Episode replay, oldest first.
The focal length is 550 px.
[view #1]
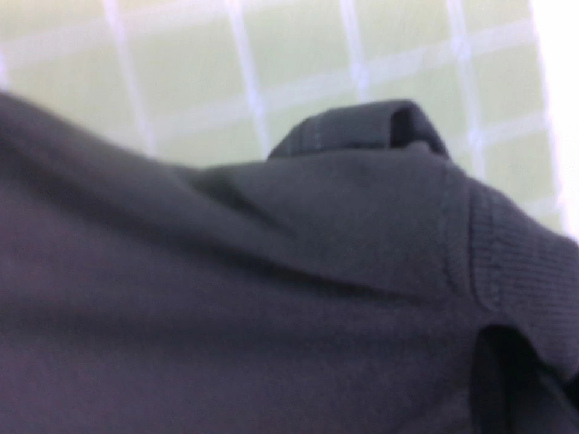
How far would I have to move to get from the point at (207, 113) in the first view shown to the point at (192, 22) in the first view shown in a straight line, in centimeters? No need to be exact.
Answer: 4 centimetres
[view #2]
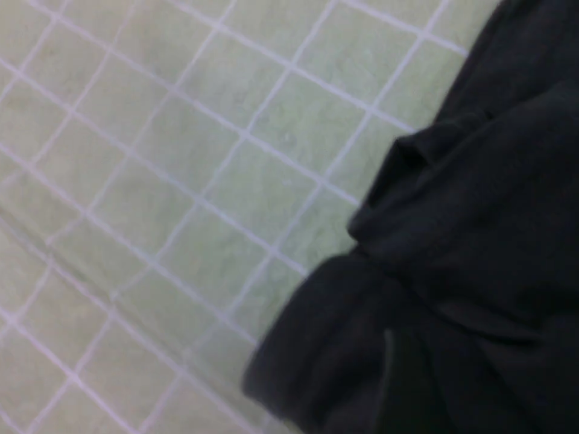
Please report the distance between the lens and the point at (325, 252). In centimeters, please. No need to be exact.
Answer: 24 centimetres
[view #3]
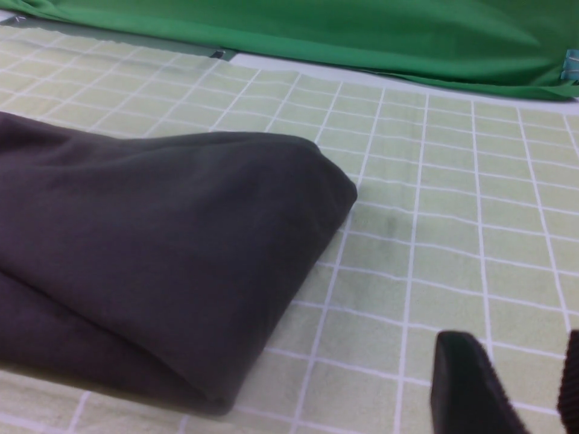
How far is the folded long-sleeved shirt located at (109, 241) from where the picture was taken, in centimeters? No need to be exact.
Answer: 29 centimetres
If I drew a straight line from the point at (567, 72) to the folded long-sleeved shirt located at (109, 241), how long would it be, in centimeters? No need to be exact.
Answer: 55 centimetres
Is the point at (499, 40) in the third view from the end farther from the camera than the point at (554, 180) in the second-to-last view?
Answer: yep
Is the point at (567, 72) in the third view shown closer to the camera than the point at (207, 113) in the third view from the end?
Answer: nope
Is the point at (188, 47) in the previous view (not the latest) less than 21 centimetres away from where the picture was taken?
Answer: nope
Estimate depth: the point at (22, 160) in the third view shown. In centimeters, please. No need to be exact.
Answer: 38 centimetres
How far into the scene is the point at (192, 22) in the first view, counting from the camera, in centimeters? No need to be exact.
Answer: 23 centimetres
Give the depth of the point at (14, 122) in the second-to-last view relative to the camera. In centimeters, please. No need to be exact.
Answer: 32 centimetres
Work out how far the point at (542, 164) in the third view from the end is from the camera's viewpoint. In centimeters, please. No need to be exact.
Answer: 26 centimetres
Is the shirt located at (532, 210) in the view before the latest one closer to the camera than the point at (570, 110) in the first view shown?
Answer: yep
